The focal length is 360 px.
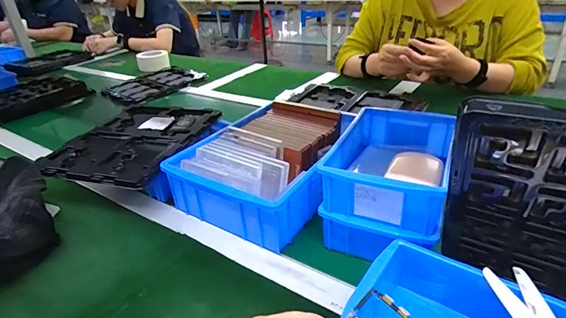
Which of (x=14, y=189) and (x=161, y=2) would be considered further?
(x=161, y=2)

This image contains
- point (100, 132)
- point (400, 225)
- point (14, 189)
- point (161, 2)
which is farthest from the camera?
point (161, 2)

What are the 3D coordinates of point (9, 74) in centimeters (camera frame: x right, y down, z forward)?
(-97.3, -29.9, 123.4)

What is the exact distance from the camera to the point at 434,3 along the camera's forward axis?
1.020m

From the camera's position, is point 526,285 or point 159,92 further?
point 159,92

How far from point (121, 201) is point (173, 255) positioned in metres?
0.190

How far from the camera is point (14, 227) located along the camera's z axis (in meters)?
0.502

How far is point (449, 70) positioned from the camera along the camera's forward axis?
2.721 ft

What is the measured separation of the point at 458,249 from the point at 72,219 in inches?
21.64

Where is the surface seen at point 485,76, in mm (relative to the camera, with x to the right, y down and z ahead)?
(470, -191, 866)

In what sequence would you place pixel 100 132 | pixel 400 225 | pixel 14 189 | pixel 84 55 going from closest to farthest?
1. pixel 400 225
2. pixel 14 189
3. pixel 100 132
4. pixel 84 55

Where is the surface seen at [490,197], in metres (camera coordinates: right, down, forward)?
(0.177, 0.033, 0.317)

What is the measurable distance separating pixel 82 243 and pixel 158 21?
1.647 metres

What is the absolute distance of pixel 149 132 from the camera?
657 millimetres

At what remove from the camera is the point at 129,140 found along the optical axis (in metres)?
0.632

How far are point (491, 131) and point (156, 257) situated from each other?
0.394 meters

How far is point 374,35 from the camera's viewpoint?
110.8 cm

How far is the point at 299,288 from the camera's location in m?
0.404

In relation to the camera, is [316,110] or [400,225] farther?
[316,110]

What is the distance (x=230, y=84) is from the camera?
1.194 metres

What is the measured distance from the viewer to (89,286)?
418 mm

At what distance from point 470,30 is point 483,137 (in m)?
0.824

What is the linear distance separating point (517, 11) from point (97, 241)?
1.044 metres
